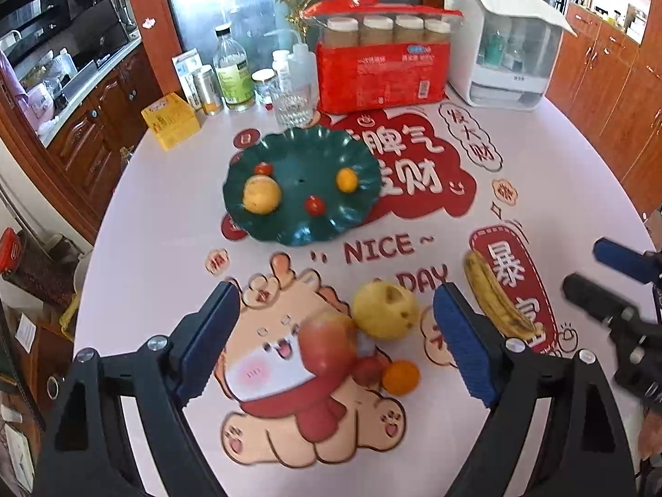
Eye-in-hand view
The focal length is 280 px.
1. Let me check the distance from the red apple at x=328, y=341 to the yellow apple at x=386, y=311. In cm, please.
about 6.3 cm
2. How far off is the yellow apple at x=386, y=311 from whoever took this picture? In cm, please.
about 25.9 cm
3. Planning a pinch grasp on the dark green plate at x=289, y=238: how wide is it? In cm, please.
about 23.8 cm
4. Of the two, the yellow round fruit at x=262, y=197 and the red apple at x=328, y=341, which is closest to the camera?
the red apple
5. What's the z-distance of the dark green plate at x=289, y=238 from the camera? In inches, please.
about 14.2 in
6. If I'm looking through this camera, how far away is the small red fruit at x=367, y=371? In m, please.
about 0.249 m
